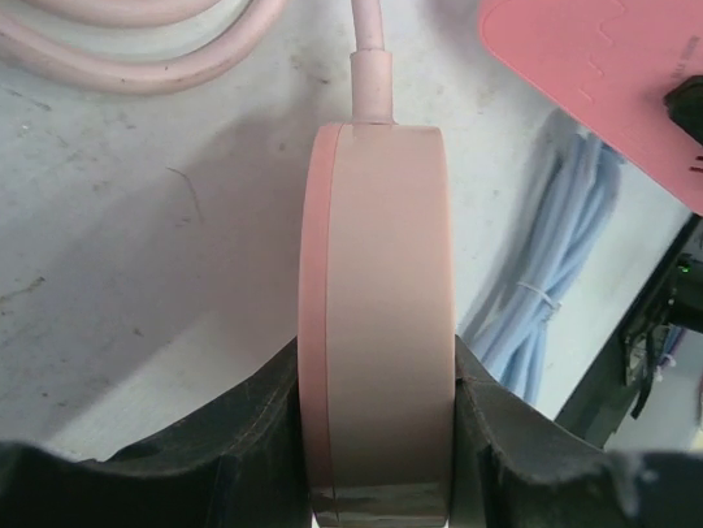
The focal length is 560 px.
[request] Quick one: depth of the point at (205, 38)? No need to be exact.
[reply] The depth is 6 in.
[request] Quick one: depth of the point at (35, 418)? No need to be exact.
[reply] The depth is 6 in.
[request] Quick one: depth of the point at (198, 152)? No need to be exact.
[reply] The depth is 6 in.
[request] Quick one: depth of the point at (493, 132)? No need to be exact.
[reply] The depth is 9 in.
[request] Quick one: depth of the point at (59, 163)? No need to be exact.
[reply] The depth is 5 in.
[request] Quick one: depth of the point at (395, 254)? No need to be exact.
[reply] The depth is 4 in.
